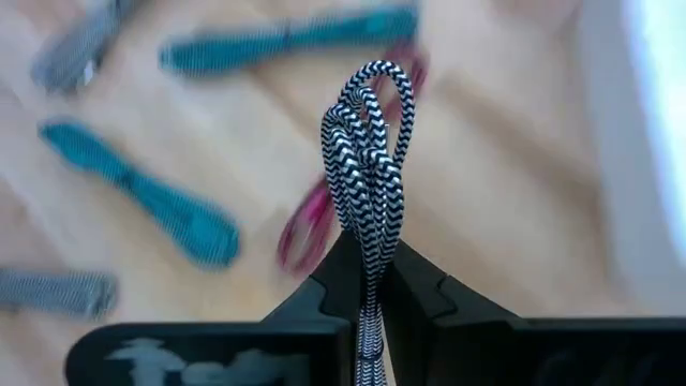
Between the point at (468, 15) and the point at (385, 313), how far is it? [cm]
19.4 cm
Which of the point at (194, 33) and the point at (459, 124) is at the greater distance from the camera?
the point at (194, 33)
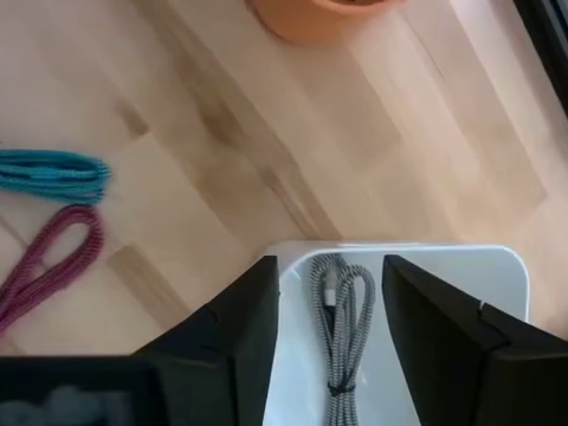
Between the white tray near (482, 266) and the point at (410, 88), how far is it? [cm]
12.8 cm
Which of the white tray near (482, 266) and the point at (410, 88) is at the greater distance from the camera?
the point at (410, 88)
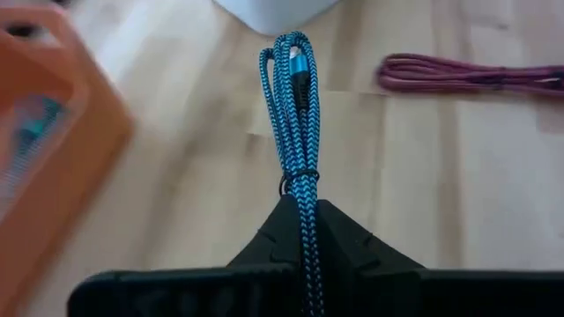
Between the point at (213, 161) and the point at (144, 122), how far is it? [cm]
7.1 cm
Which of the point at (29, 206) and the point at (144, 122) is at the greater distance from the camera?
the point at (144, 122)
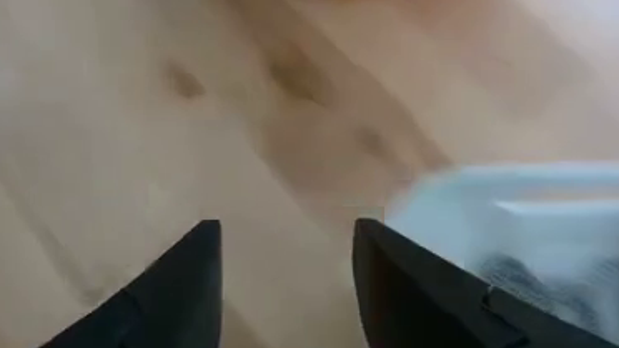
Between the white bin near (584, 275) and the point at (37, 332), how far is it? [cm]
19.6 cm
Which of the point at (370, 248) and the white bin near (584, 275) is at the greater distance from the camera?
the white bin near (584, 275)
